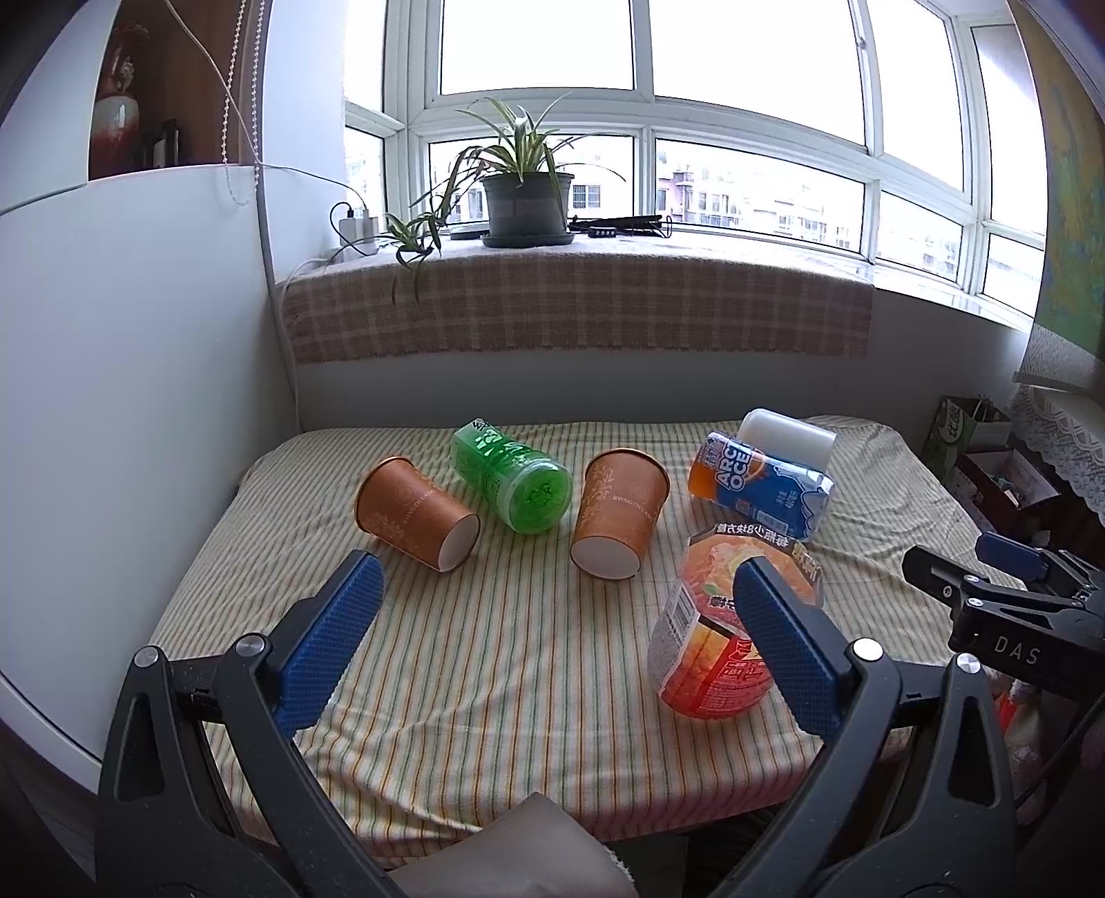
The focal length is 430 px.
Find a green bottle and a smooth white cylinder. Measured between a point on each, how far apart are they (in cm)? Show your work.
Green bottle: at (527, 484), depth ≈ 31.9 cm
Smooth white cylinder: at (784, 438), depth ≈ 35.0 cm
Difference in the image plane ≈ 23.4 cm
Depth difference = 35.0 − 31.9 = 3.1 cm
Total distance = √(difference in the image plane² + depth difference²) = √(23.4² + 3.1²) = 23.6 cm
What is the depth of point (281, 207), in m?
0.480
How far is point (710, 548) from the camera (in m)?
0.204
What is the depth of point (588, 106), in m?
0.939
